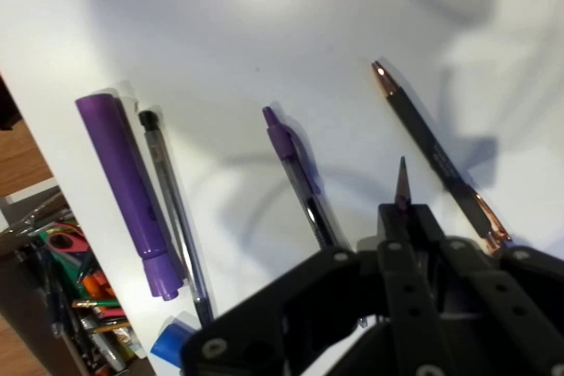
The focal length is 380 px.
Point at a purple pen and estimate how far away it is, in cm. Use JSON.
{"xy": [281, 136], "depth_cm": 21.4}
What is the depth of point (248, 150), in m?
0.221
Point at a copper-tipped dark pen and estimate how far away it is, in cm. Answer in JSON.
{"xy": [476, 209], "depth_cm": 22.3}
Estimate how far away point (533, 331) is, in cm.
8.1
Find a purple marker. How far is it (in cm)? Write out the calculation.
Location: (100, 107)
Edge pixels: (94, 94), (175, 297)
Apparent span = √((175 - 94)² + (297 - 94)²) = 219 px
Actual span ≈ 12.0 cm
Distance = focal length × actual span / apparent span = 380 × 12.0 / 219 = 20.8 cm
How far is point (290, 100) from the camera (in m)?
0.215
